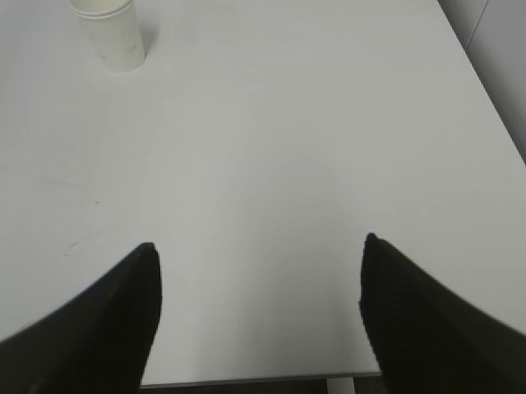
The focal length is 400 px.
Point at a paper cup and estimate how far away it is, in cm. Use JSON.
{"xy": [110, 33], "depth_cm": 45.8}
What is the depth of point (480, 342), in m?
0.071
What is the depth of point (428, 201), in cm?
39.0
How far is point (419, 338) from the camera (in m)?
0.087
